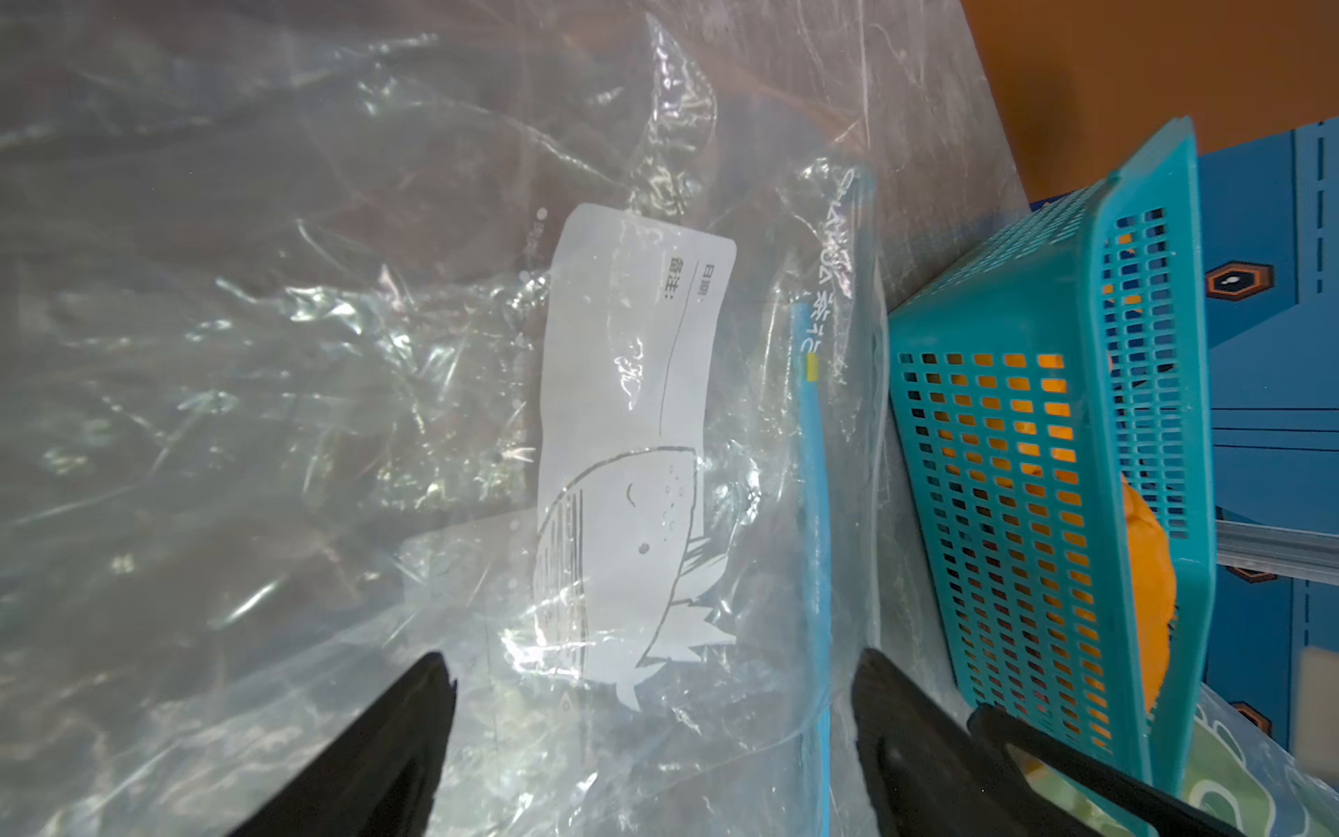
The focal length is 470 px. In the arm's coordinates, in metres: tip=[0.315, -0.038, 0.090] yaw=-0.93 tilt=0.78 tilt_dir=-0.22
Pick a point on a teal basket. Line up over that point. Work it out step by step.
Teal basket: at (1048, 347)
Going straight down, the gripper lands at: (525, 578)
Gap right in the image ≈ 0.188 m
Gap up in the image ≈ 0.073 m
Image right, in the arm's axes = (cos(yaw), sin(yaw)) = (cos(-0.93), sin(-0.93)) = (0.598, -0.802)
Image up, in the arm's axes = (-sin(yaw), cos(yaw)) = (0.802, 0.598)
Move = gap right · image right + gap up · image up = 0.188 · (0.598, -0.802) + 0.073 · (0.802, 0.598) = (0.171, -0.107) m
Goal = tip + move = (0.315, -0.038) + (0.171, -0.107) = (0.486, -0.145) m
Distance to move = √(0.171² + (-0.107)²) = 0.202 m
Lined up before moving (within 0.02 m)? 0.202 ≥ 0.02, so no
